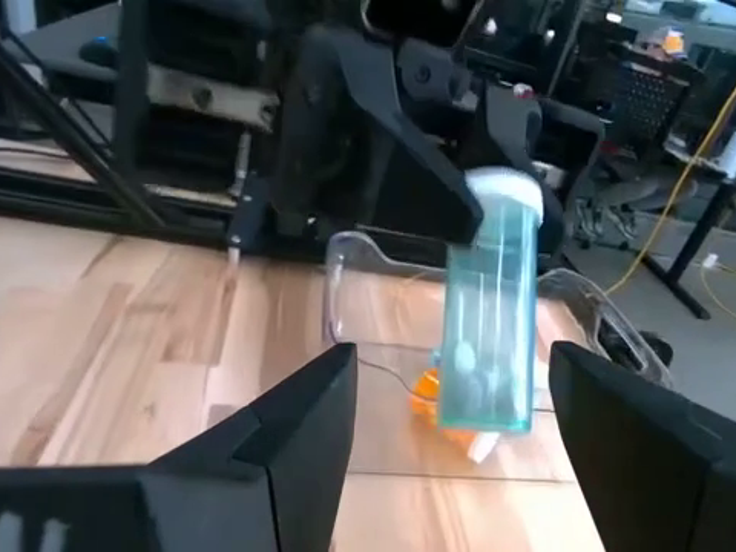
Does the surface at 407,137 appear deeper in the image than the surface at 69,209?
no

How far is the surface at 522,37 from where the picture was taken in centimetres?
320 cm

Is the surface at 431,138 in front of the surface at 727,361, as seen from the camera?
yes

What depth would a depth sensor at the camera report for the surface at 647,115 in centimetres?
198 cm

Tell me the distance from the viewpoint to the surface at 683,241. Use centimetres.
325 cm

